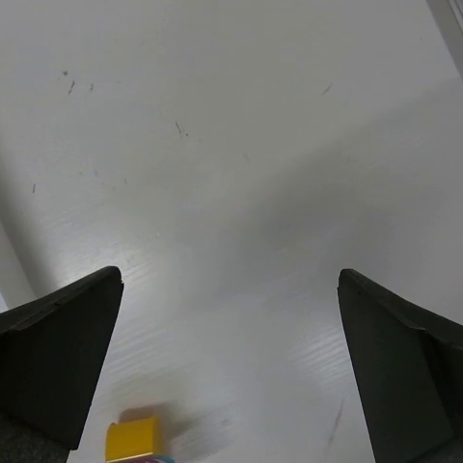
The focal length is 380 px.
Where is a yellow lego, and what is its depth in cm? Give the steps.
Pixel: (134, 441)
Opposite edges: (106, 445), (160, 434)
Size in pixels = sqrt((160 - 106)^2 + (445 - 434)^2) = 55 px
Physical size: about 3.6 cm
Distance from the camera = focal length * physical size / size in pixels = 380 * 3.6 / 55 = 24.9 cm
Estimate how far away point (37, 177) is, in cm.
28.0
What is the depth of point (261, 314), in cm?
29.5
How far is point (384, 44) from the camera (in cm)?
31.0
